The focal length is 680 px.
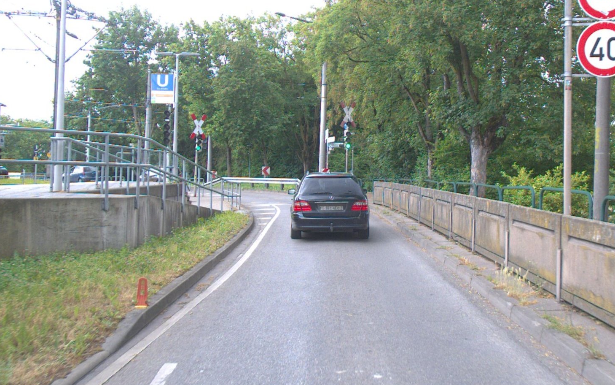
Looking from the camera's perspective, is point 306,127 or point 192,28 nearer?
point 192,28

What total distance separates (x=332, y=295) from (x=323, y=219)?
19.1 feet

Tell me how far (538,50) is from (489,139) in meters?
3.28

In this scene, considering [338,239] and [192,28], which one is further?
[192,28]

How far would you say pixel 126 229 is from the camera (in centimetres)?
1056

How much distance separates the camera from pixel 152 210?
39.5 feet

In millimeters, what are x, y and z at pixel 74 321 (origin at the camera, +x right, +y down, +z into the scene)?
(-2089, 1098, 6316)

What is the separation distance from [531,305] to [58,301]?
15.8 feet

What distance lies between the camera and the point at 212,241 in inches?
497

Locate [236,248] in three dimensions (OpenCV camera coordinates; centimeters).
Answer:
(-135, 102, 1320)

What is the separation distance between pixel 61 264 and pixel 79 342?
3202 millimetres

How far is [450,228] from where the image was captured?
45.5 ft

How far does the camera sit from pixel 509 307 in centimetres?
739

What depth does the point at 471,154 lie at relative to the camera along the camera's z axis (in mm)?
27430

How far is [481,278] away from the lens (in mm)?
8804

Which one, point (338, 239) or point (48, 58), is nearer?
point (338, 239)

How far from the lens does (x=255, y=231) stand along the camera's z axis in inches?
664

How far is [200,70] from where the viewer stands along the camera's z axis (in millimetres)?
50511

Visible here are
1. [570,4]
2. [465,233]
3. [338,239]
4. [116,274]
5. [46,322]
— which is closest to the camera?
[46,322]

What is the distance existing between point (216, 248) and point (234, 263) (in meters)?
1.03

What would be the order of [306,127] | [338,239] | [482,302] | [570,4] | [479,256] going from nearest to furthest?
[570,4] → [482,302] → [479,256] → [338,239] → [306,127]

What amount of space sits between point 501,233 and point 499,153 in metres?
18.7

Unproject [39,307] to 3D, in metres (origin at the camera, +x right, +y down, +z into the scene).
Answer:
(-2.54, 1.04, 6.70)
